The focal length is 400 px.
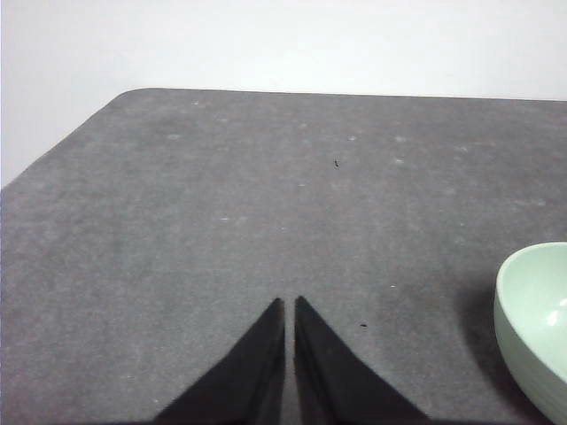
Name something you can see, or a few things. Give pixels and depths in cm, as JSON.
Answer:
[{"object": "green bowl", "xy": [536, 323], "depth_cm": 26.0}]

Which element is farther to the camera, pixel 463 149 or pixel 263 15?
pixel 263 15

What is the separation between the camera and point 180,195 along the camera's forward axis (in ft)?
1.33

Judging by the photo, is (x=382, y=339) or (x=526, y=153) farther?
(x=526, y=153)

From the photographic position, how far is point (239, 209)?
38.5 centimetres

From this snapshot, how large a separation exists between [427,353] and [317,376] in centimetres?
19.8

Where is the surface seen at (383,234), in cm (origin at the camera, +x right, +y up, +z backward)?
(8.3, -1.9, -35.8)

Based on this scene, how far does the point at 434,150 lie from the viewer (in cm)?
51.6

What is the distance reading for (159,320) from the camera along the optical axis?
0.878 ft

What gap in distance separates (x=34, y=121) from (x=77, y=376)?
2.134ft

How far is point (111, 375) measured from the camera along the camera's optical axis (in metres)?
0.23

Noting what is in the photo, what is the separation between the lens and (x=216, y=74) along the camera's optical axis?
2.254 feet

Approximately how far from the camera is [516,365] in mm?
209

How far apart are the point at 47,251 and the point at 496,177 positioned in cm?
45.4

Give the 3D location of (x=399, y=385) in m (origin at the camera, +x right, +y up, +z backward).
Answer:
(0.063, -0.100, -0.233)

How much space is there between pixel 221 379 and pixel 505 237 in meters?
0.35

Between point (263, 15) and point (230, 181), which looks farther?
point (263, 15)

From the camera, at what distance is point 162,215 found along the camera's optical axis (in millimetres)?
372
